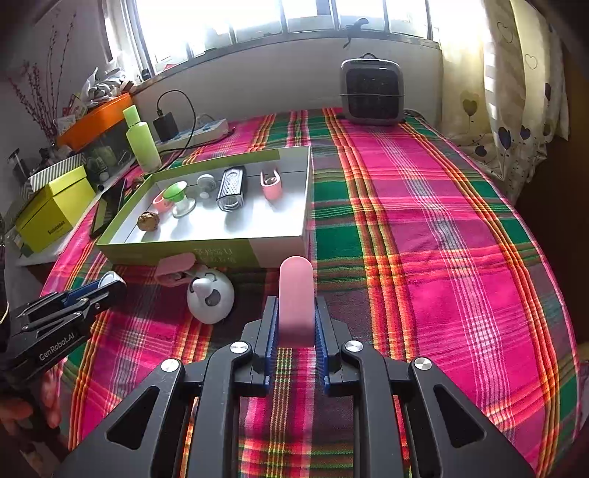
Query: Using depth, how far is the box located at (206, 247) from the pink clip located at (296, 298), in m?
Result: approx 0.092 metres
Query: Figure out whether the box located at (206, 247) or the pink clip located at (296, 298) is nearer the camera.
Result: The pink clip is the nearer one.
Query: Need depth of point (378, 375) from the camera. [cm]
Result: Point (378, 375) sits about 6.1 centimetres away.
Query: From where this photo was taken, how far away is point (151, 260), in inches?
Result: About 7.6 inches from the camera.
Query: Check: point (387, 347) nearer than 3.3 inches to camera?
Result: nope
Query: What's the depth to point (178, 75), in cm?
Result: Close to 45.9 centimetres.
